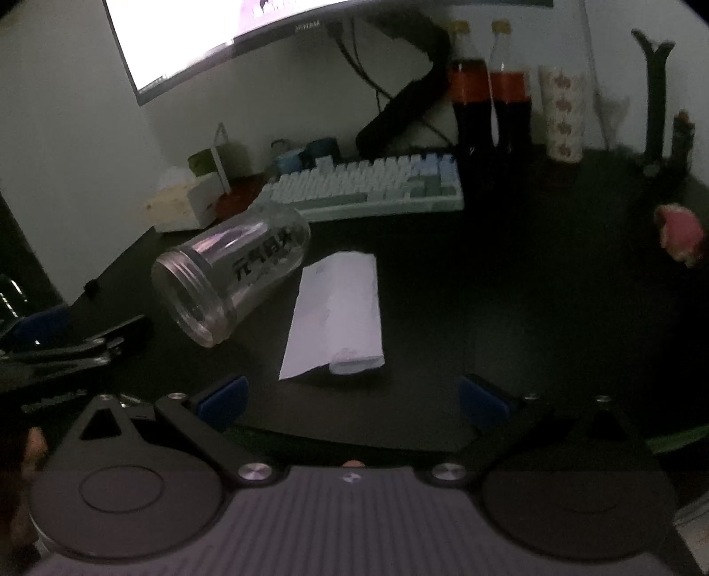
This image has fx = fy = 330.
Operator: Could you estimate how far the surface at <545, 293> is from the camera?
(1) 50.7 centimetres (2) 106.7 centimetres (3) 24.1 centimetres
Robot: (3)
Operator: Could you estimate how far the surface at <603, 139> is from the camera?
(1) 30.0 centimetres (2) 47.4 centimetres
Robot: (2)
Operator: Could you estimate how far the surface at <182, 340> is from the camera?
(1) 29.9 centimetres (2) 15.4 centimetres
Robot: (1)
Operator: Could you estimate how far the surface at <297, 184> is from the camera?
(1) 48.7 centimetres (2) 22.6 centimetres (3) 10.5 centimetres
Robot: (1)
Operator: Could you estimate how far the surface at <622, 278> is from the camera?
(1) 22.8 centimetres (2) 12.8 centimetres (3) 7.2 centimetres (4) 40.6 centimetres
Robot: (1)
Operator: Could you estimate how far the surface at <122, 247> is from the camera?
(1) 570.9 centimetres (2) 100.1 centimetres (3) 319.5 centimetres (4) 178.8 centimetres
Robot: (2)
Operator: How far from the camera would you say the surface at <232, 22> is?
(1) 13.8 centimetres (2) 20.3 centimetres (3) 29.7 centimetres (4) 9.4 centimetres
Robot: (3)
